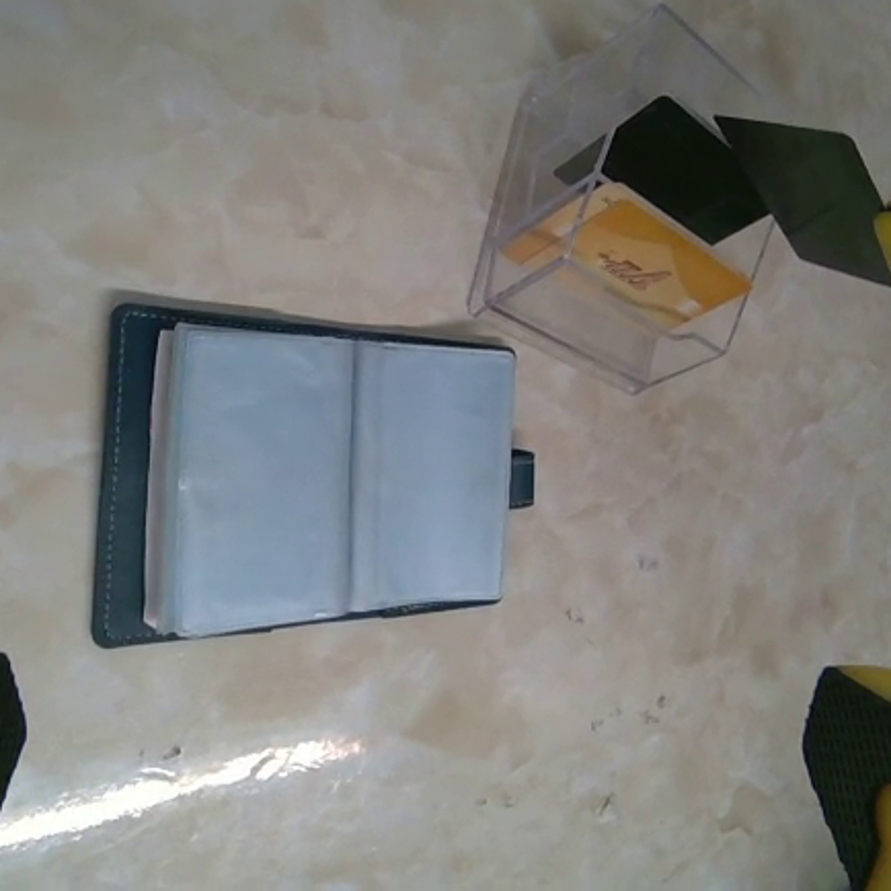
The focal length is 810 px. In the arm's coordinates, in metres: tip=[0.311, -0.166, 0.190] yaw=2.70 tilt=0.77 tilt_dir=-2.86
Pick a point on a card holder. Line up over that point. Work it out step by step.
Card holder: pixel (308, 483)
Where the gripper would land: (58, 533)
Error right in the image ≈ 0.076 m
Error up in the image ≈ 0.013 m
Image right, in the arm's axes = (cos(yaw), sin(yaw)) = (cos(2.70), sin(2.70)) = (-0.904, 0.427)
Image up, in the arm's axes = (-sin(yaw), cos(yaw)) = (-0.427, -0.904)
Move = error right × image right + error up × image up = 0.076 × (-0.904, 0.427) + 0.013 × (-0.427, -0.904) = (-0.074, 0.021) m
Goal = tip + move = (0.311, -0.166) + (-0.074, 0.021) = (0.237, -0.145) m
Length of the move = √((-0.074)² + 0.021²) = 0.077 m
Lined up before the move (within 0.02 m)? 0.077 ≥ 0.02, so no
